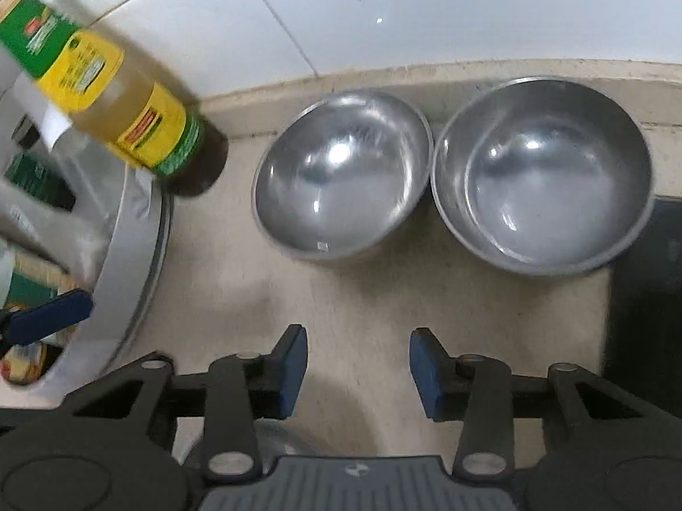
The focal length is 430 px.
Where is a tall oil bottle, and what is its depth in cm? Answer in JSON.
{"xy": [93, 85], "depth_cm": 25.0}
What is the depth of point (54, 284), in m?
0.288
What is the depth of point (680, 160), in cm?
20.7
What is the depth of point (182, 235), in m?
0.360
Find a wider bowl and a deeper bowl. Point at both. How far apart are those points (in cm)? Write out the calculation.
Wider bowl: pixel (344, 177), depth ≈ 27.5 cm
Deeper bowl: pixel (540, 177), depth ≈ 21.8 cm
Difference in the image plane ≈ 10.8 cm
Depth difference = 27.5 - 21.8 = 5.7 cm
Distance = √(difference in the image plane² + depth difference²) = √(10.8² + 5.7²) = 12.2 cm
